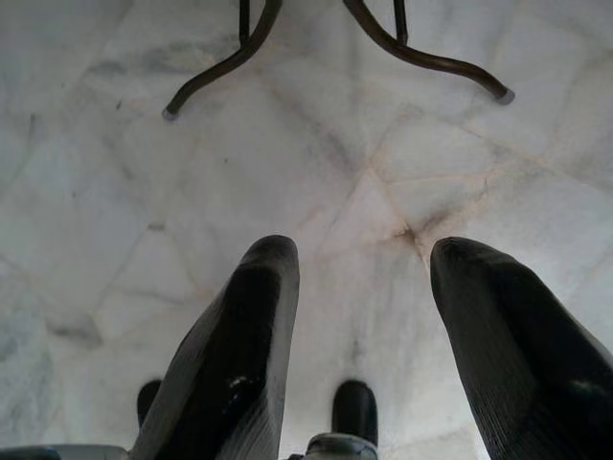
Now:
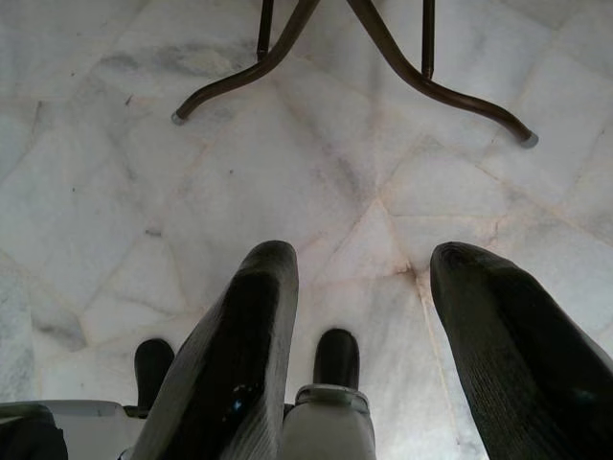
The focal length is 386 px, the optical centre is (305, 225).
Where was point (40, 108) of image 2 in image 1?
[34, 121]
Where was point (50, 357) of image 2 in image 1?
[67, 358]
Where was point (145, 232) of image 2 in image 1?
[148, 227]
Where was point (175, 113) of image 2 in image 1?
[165, 109]
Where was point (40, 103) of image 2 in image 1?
[33, 116]
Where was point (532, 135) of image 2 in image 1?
[507, 91]
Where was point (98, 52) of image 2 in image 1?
[84, 62]
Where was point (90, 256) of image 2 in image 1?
[96, 256]
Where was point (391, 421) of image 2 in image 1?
[406, 377]
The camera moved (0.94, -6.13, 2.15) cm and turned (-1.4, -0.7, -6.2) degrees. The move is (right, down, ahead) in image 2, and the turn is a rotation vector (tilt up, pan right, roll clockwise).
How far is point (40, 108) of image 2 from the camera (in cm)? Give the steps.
Same point in image 1: (34, 121)
Lens distortion: small
Without the rotation = (34, 121) rotated by (1.4, 0.7, 6.2) degrees = (52, 83)
Shift in y = 83 - 108 = -25 px
Pixels from centre = 83 - 225 = -142 px
Depth = (focal length × move down - pixels from centre × move ahead) / shift = (386 × (-6.13) - (-142) × 2.15) / (-25) = (-2366.18 - (-305.3)) / (-25) = -2060.88 / (-25) = 82.4 cm
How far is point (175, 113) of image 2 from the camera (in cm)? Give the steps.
Same point in image 1: (165, 109)
Lens distortion: small
Without the rotation = (165, 109) rotated by (1.4, 0.7, 6.2) degrees = (183, 85)
Shift in y = 85 - 113 = -28 px
Pixels from centre = 85 - 225 = -140 px
Depth = (focal length × move down - pixels from centre × move ahead) / shift = (386 × (-6.13) - (-140) × 2.15) / (-28) = (-2366.18 - (-301)) / (-28) = -2065.18 / (-28) = 73.8 cm
